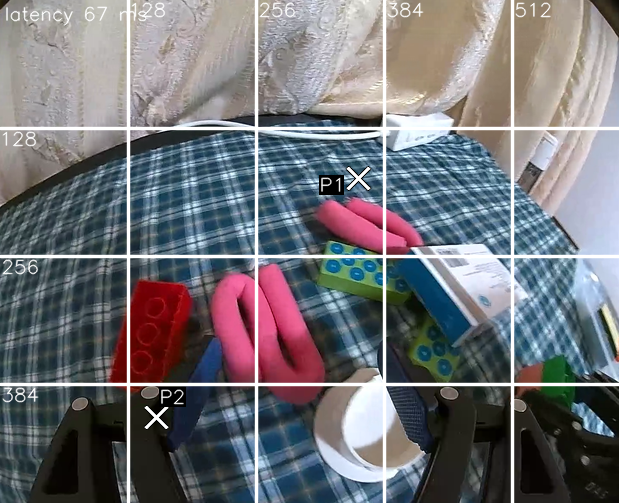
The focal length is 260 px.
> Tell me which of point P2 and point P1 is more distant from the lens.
The more distant is point P1.
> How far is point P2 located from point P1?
Best guess: 25.8cm.
